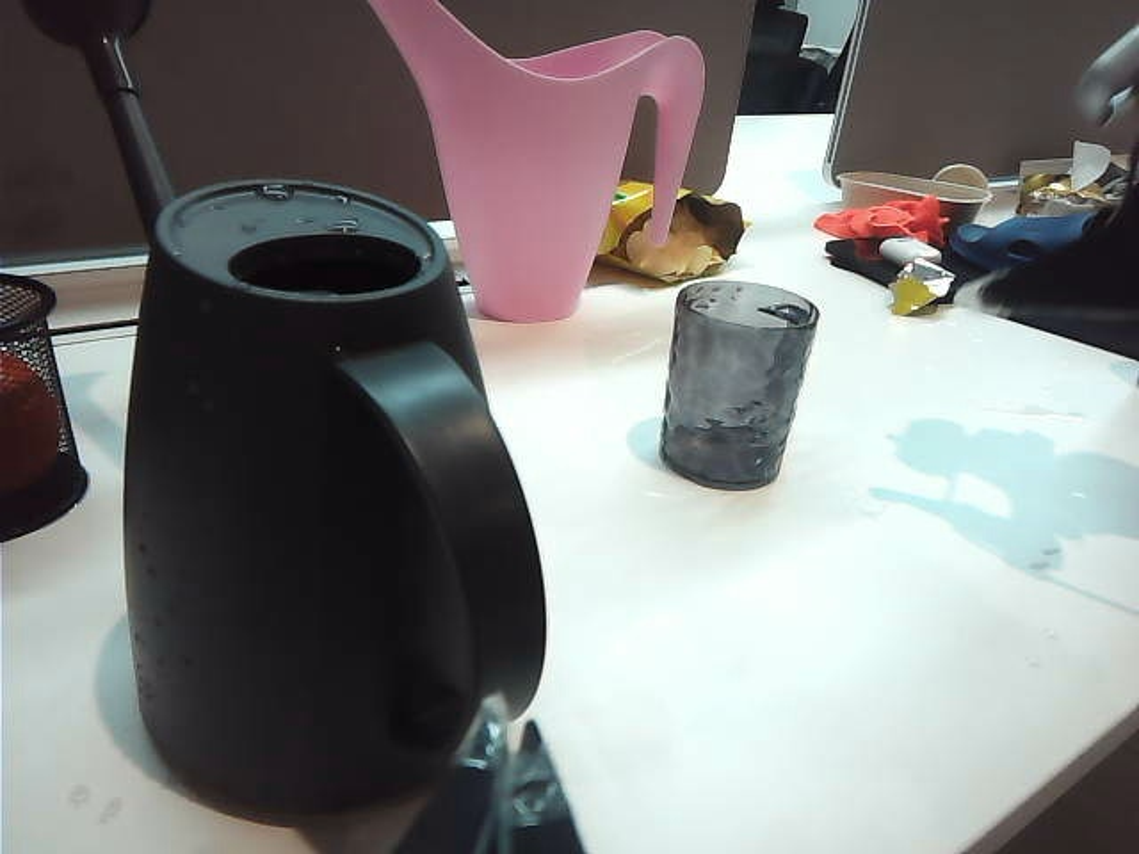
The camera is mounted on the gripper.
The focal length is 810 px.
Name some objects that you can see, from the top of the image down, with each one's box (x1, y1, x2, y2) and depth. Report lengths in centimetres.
1. pink watering can: [368, 0, 705, 322], 56.7 cm
2. black pitcher: [125, 181, 545, 813], 21.8 cm
3. yellow snack bag: [598, 181, 747, 285], 81.5 cm
4. red cloth: [815, 196, 949, 246], 92.9 cm
5. black mesh holder: [0, 274, 87, 541], 37.7 cm
6. gray glass cup: [660, 279, 819, 489], 41.8 cm
7. red round fruit: [0, 350, 61, 495], 36.0 cm

